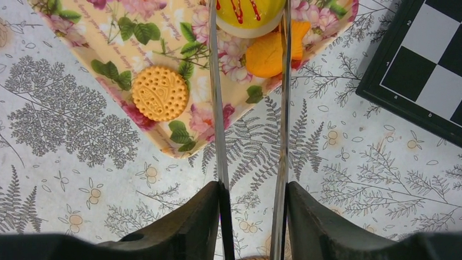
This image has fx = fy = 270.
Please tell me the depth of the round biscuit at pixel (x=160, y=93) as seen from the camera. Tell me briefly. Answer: The round biscuit at pixel (x=160, y=93) appears at a camera distance of 233 millimeters.
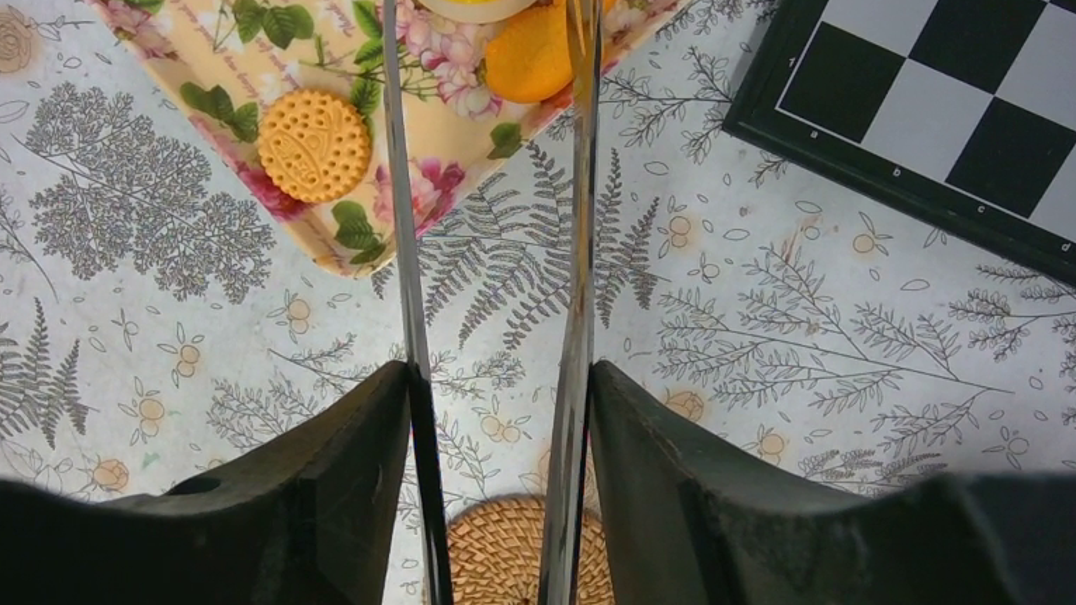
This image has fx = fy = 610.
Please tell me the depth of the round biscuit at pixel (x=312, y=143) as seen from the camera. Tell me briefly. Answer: The round biscuit at pixel (x=312, y=143) appears at a camera distance of 257 millimeters.
